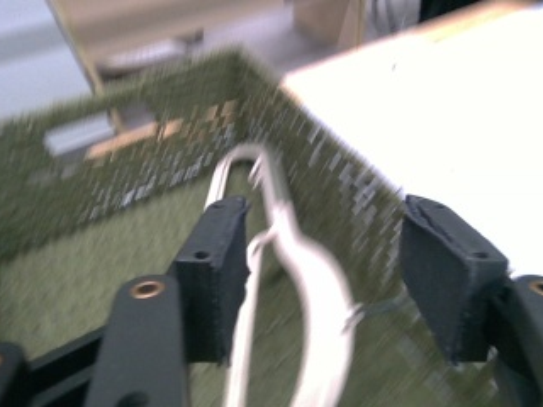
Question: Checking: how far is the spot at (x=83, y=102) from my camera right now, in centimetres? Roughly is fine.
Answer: around 29 centimetres

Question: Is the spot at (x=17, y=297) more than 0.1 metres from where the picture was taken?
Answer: yes

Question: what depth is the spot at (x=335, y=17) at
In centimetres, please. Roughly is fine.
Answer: around 176 centimetres

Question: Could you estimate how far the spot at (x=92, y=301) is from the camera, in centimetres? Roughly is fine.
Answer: around 29 centimetres

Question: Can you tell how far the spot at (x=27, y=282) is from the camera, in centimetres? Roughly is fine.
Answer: around 31 centimetres

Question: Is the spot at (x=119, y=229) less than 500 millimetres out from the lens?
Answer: yes

